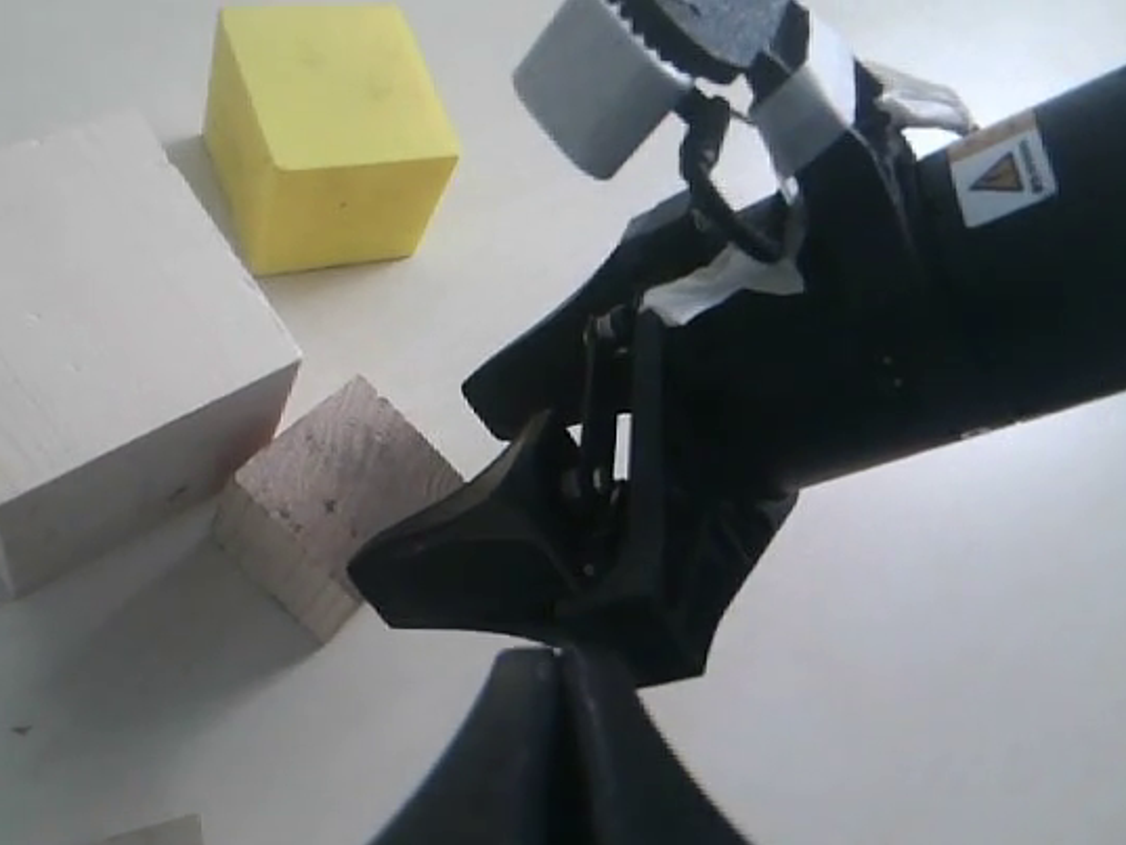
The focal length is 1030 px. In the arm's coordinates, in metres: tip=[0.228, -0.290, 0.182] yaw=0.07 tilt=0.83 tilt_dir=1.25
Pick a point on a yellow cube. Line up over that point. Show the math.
Yellow cube: at (330, 131)
Going straight down, the gripper lands at: (284, 817)
Gap right in the picture ≈ -0.015 m (measured in the arm's xy plane; from this camera angle, the point appears right of the landing spot)
Gap up in the picture ≈ 0.192 m
Picture right, in the arm's axes = (cos(yaw), sin(yaw)) = (cos(0.07), sin(0.07)) = (0.998, 0.070)
Picture up, in the arm's axes = (-sin(yaw), cos(yaw)) = (-0.070, 0.998)
Move = gap right × picture right + gap up × picture up = -0.015 × (0.998, 0.070) + 0.192 × (-0.070, 0.998) = (-0.028, 0.191) m
Target = tip + move = (0.228, -0.290) + (-0.028, 0.191) = (0.200, -0.099) m
Distance to move = √((-0.028)² + 0.191²) = 0.193 m
Lined up before the move (within 0.02 m)? 0.193 ≥ 0.02, so no
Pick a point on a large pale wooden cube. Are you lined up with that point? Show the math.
Large pale wooden cube: at (91, 361)
Going straight down, the gripper lands at: (284, 817)
Gap right in the picture ≈ -0.065 m
Gap up in the picture ≈ 0.094 m
Picture right, in the arm's axes = (cos(yaw), sin(yaw)) = (cos(0.07), sin(0.07)) = (0.998, 0.070)
Picture up, in the arm's axes = (-sin(yaw), cos(yaw)) = (-0.070, 0.998)
Move = gap right × picture right + gap up × picture up = -0.065 × (0.998, 0.070) + 0.094 × (-0.070, 0.998) = (-0.071, 0.089) m
Target = tip + move = (0.228, -0.290) + (-0.071, 0.089) = (0.157, -0.201) m
Distance to move = √((-0.071)² + 0.089²) = 0.114 m
Lined up (within 0.02 m)? 0.114 ≥ 0.02, so no
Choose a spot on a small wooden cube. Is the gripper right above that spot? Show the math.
Small wooden cube: at (353, 466)
Going straight down, the gripper lands at: (284, 817)
Gap right in the picture ≈ 0.002 m
Gap up in the picture ≈ 0.088 m
Picture right, in the arm's axes = (cos(yaw), sin(yaw)) = (cos(0.07), sin(0.07)) = (0.998, 0.070)
Picture up, in the arm's axes = (-sin(yaw), cos(yaw)) = (-0.070, 0.998)
Move = gap right × picture right + gap up × picture up = 0.002 × (0.998, 0.070) + 0.088 × (-0.070, 0.998) = (-0.004, 0.088) m
Target = tip + move = (0.228, -0.290) + (-0.004, 0.088) = (0.224, -0.202) m
Distance to move = √((-0.004)² + 0.088²) = 0.088 m
Lined up (within 0.02 m)? 0.088 ≥ 0.02, so no
